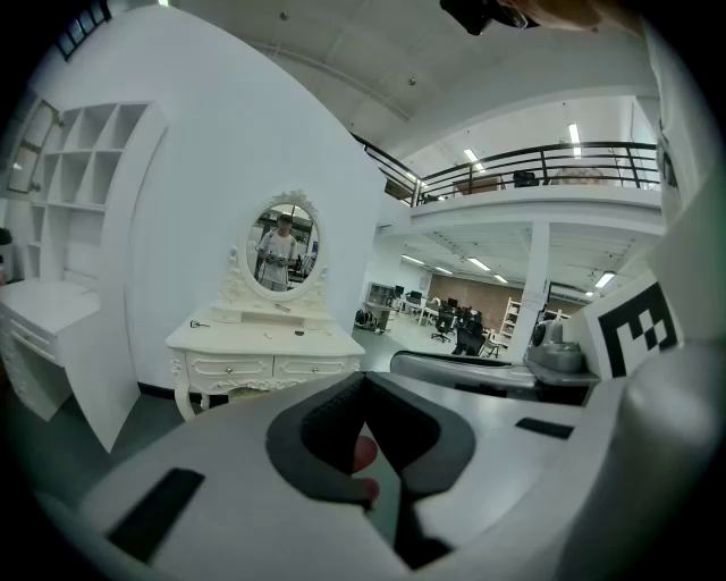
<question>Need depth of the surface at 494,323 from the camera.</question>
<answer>About 4.43 m</answer>
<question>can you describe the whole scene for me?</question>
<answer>a gripper with dark fingers is in the foreground, facing an ornate white vanity with an oval mirror that shows a person's reflection. white shelving with a desk stands to the left. on the right there's an open office area with desks and chairs, under an upper level with a dark railing.</answer>
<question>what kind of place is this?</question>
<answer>a white, open office or workshop space</answer>
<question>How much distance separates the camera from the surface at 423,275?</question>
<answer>About 5.07 m</answer>
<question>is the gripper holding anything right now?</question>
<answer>not clear, but something reddish shows between its fingers</answer>
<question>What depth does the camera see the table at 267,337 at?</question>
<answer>About 0.79 m</answer>
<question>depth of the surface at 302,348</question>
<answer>About 0.79 m</answer>
